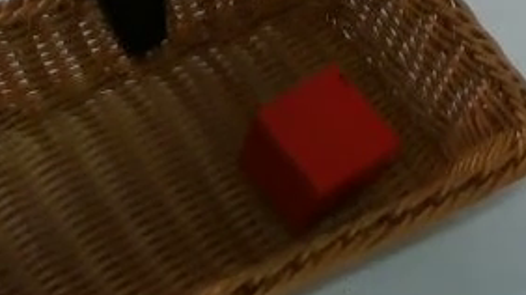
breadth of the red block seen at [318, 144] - 65 mm.
